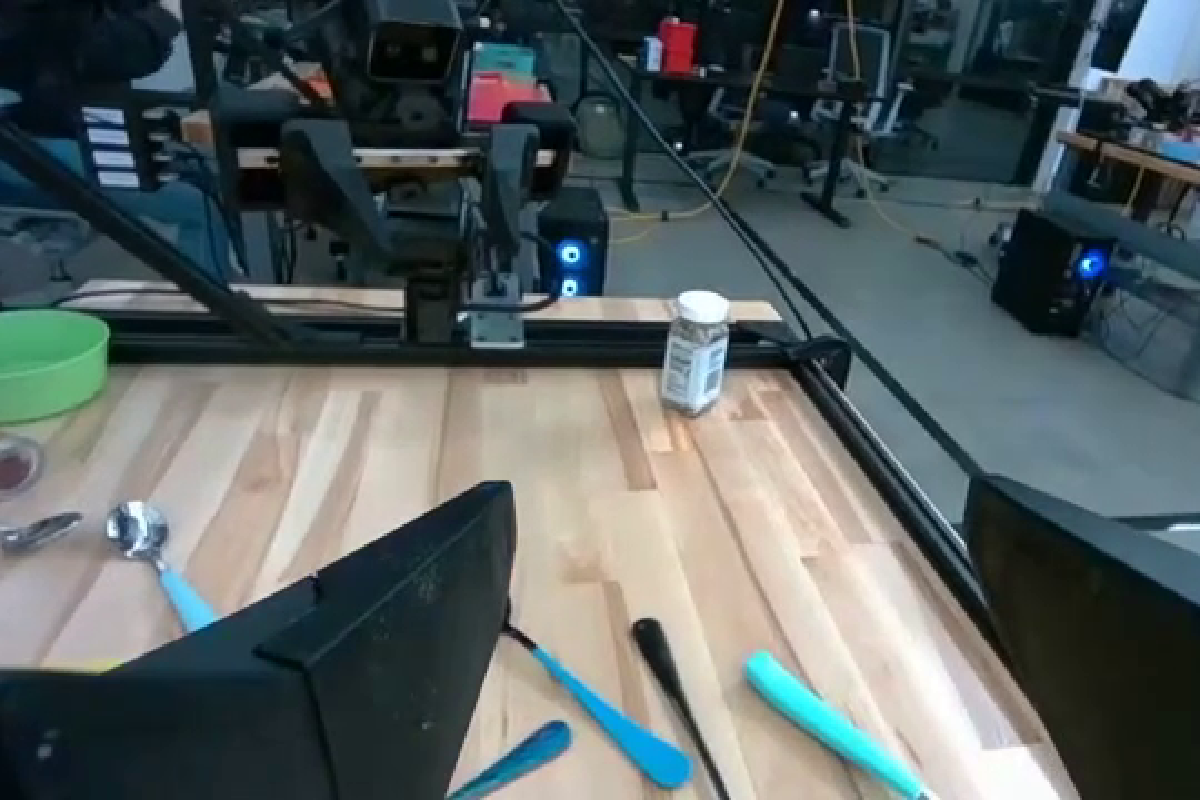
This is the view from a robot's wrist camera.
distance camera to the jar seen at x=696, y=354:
25.3 in.
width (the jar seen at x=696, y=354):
2.0 in.
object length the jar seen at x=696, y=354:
4.3 in.
